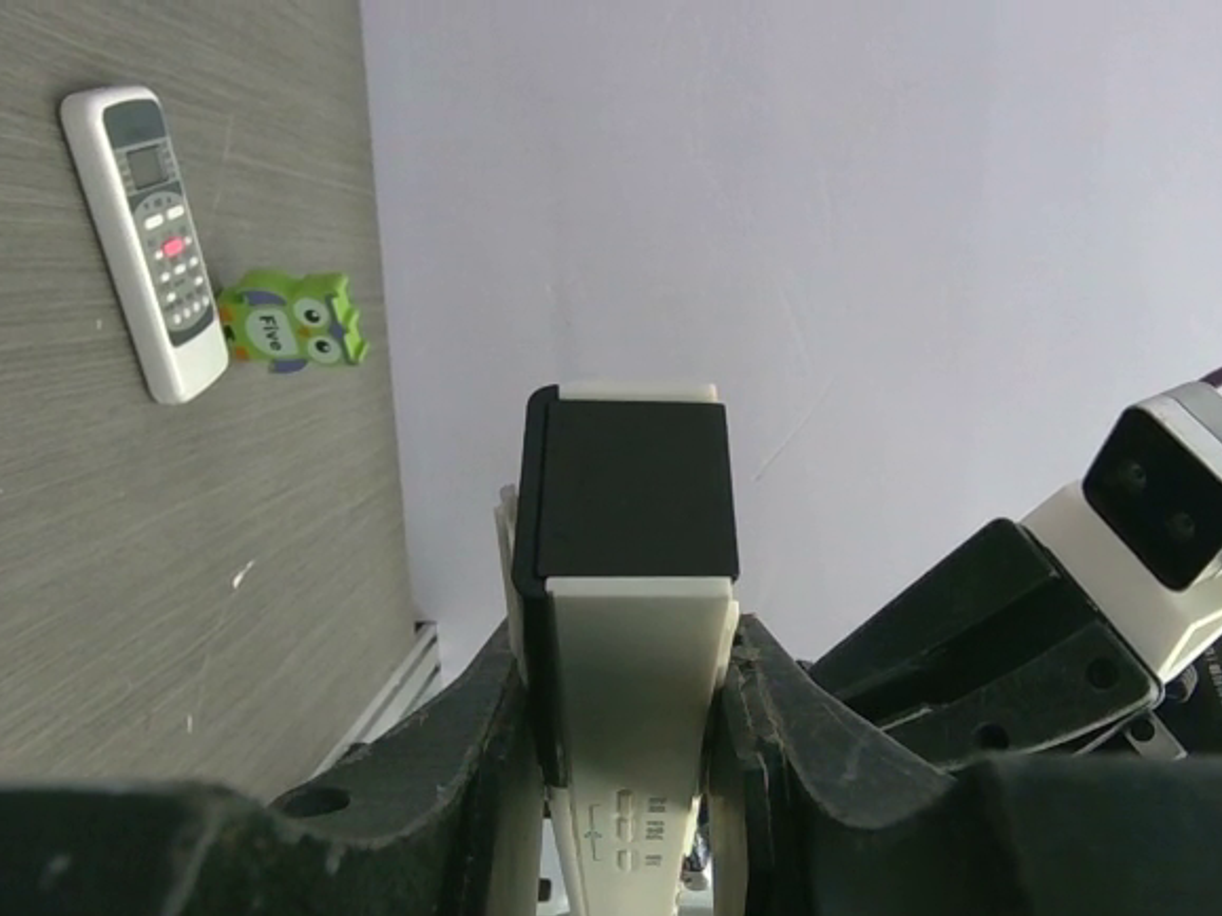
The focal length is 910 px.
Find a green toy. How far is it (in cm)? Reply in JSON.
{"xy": [288, 315], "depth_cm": 47.8}
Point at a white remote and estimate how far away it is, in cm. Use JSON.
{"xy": [115, 125], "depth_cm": 37.1}
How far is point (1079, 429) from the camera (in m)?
0.80
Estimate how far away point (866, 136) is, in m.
0.75
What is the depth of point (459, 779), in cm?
7.6
